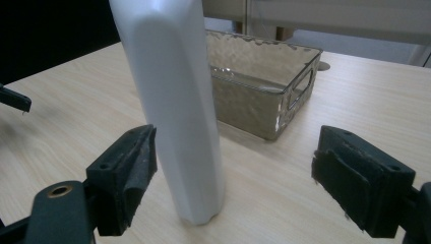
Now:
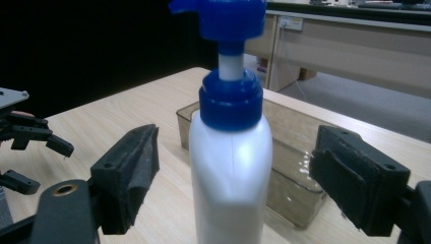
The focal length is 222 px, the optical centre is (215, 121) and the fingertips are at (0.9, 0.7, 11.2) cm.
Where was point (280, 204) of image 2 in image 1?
[248, 123]
